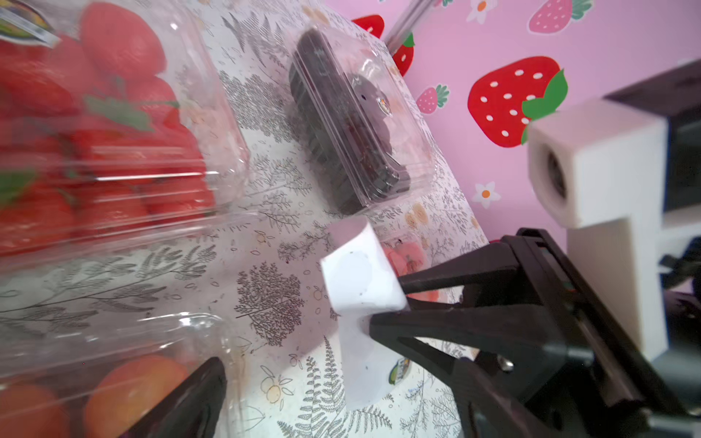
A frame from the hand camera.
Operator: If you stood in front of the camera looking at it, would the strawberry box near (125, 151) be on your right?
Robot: yes
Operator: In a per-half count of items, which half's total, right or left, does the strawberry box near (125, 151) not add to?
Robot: right
